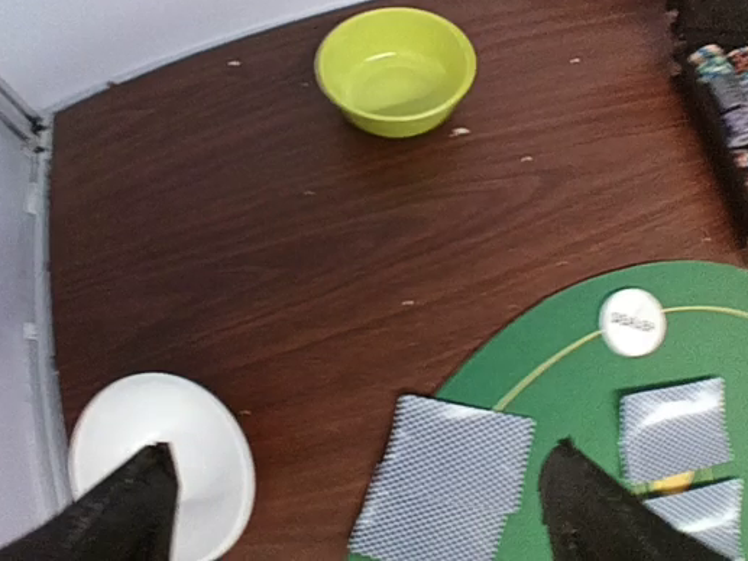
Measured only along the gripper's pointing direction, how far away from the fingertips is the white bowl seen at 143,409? 0.132 m
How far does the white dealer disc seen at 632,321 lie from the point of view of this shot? 0.291 m
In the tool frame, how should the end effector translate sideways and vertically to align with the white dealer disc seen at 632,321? right 0.185 m / down 0.093 m
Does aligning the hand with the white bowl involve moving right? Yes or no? no
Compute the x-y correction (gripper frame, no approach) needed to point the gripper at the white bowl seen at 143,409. left 0.135 m / down 0.129 m
